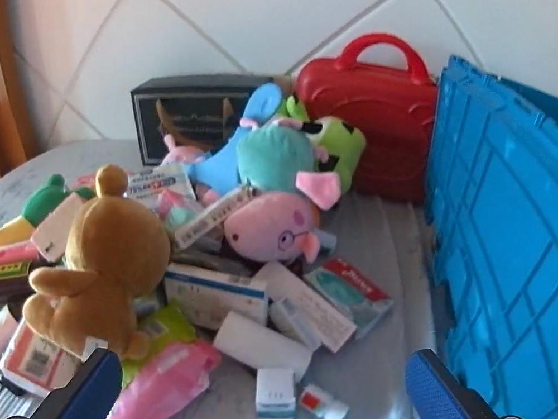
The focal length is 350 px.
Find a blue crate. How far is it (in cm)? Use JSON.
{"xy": [550, 272], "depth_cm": 14.6}
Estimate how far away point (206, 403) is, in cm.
32.9
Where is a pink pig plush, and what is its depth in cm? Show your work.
Position in the image: (271, 227)
Edge pixels: (272, 191), (272, 262)
Size in the image = 262 - 191 = 71 px
Physical size ≈ 7.8 cm
Distance from the camera = focal length · physical size / size in the image = 350 · 7.8 / 71 = 38.5 cm
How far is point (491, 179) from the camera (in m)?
0.233
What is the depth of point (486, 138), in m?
0.242
